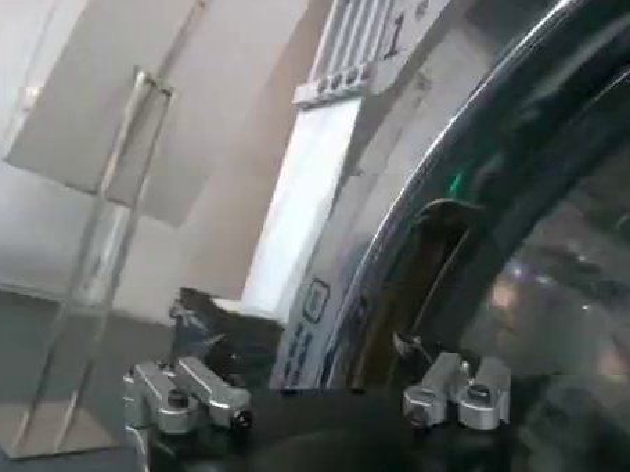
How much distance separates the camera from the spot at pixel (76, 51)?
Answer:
~113.5 cm
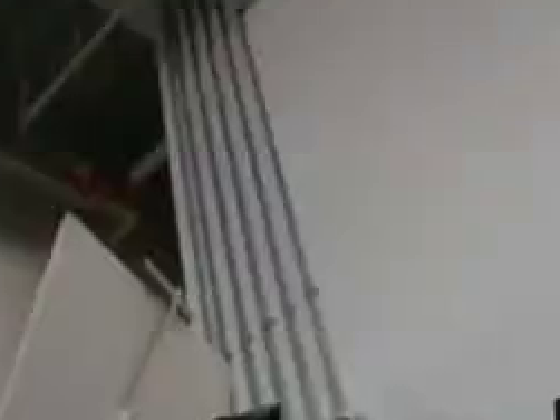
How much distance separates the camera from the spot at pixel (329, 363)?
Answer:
~202.5 cm
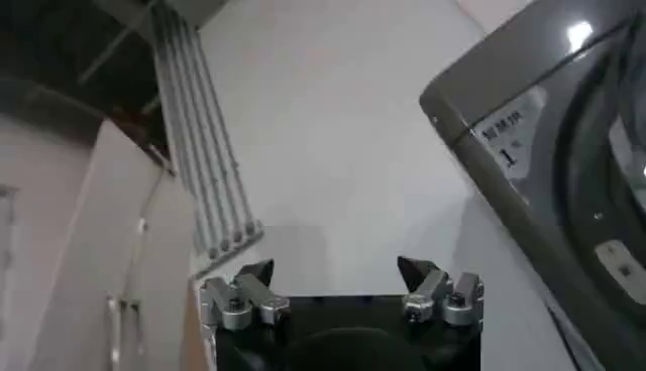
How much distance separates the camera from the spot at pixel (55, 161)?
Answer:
~279.3 cm
